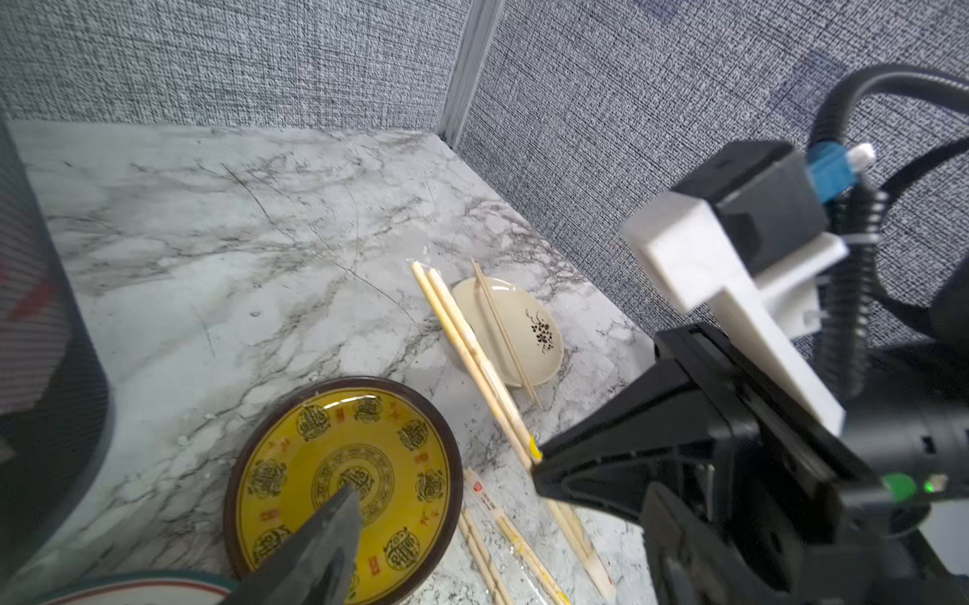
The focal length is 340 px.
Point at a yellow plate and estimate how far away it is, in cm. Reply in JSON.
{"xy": [358, 431], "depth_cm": 25.9}
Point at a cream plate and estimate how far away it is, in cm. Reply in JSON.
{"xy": [526, 318], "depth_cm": 43.0}
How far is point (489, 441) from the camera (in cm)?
30.6
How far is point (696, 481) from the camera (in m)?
0.127
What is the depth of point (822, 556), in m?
0.099
